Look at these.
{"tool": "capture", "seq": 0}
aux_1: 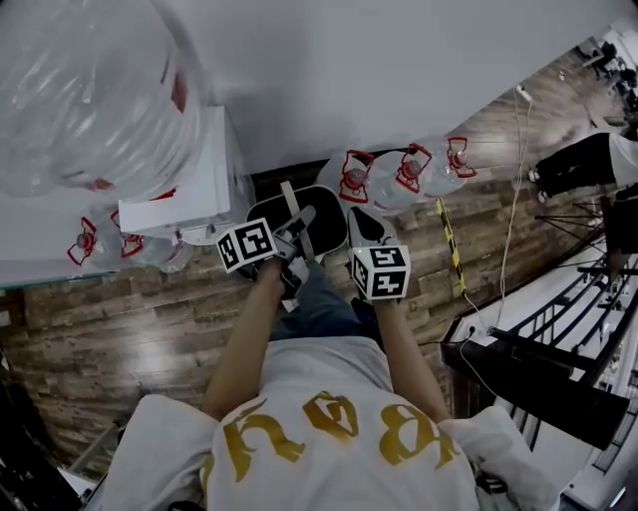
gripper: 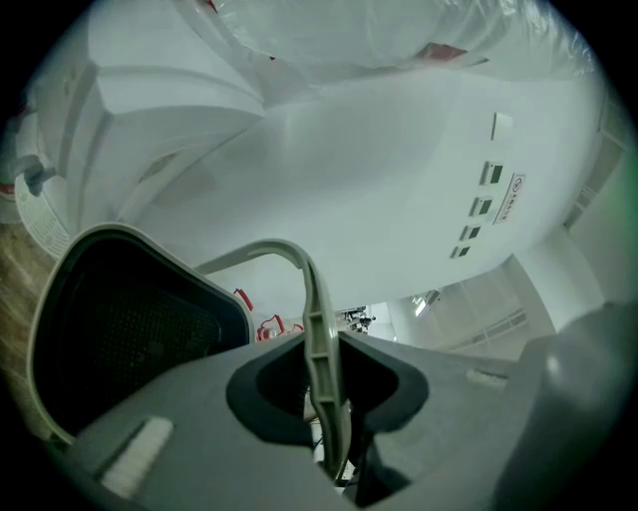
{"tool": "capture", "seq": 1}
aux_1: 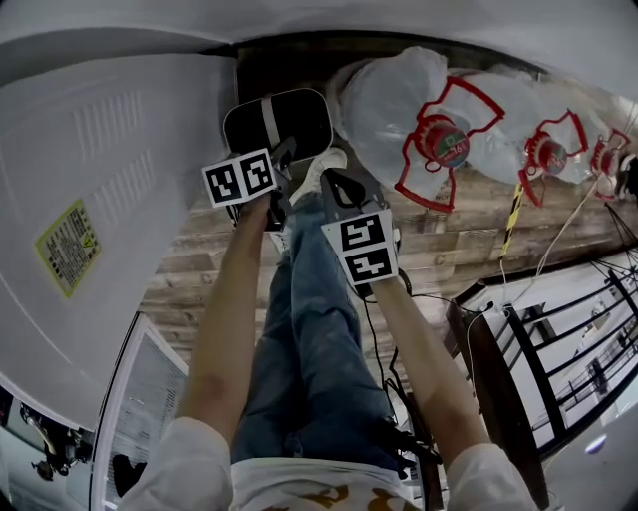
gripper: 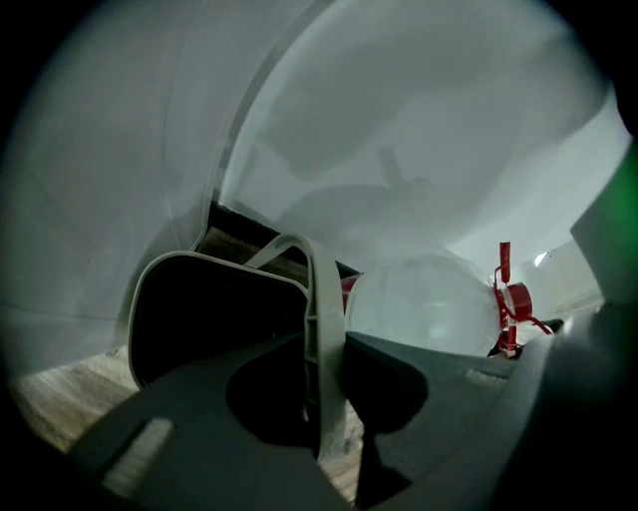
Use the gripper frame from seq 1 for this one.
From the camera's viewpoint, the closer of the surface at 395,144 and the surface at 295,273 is the surface at 395,144.
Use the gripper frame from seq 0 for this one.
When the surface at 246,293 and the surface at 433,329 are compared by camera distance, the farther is the surface at 433,329.
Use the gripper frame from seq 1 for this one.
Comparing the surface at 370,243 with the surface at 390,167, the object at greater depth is the surface at 370,243.
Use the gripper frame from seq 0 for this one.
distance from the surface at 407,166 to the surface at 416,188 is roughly 76 mm
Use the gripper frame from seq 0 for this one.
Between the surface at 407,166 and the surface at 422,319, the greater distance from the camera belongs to the surface at 422,319.
